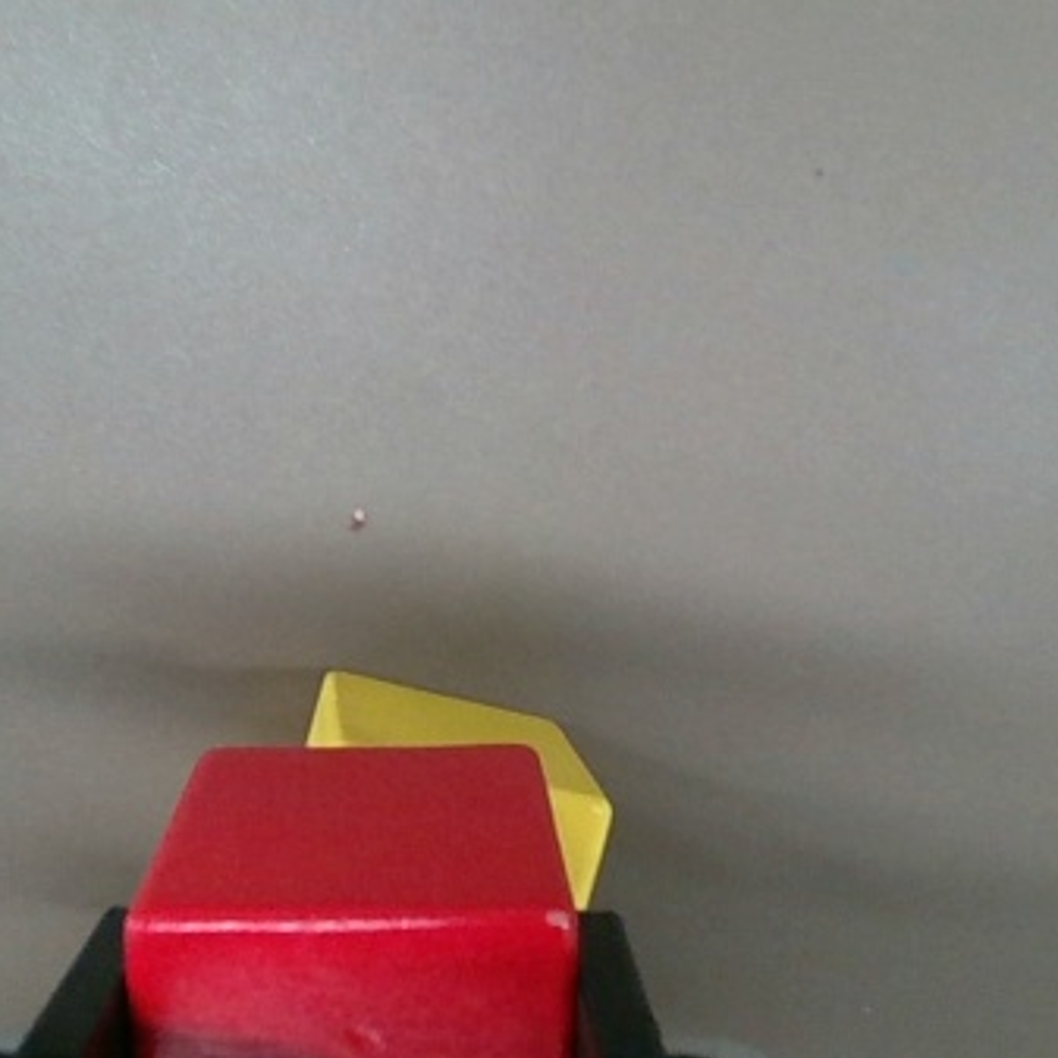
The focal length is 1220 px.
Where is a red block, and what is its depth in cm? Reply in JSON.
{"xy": [346, 1006], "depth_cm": 13.2}
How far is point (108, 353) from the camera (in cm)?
23.1
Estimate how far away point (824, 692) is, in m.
0.255
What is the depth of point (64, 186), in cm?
22.6
